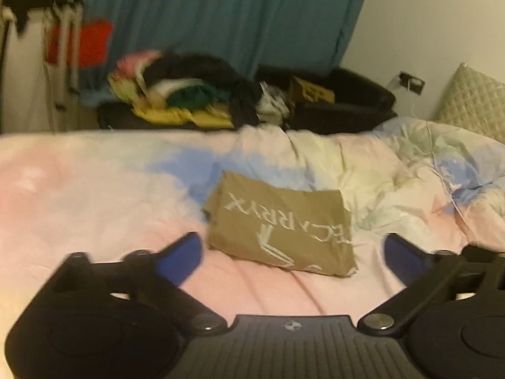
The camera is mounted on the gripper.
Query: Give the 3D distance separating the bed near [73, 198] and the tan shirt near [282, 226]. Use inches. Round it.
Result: ~17 in.
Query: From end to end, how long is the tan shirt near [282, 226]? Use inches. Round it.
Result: ~12 in.
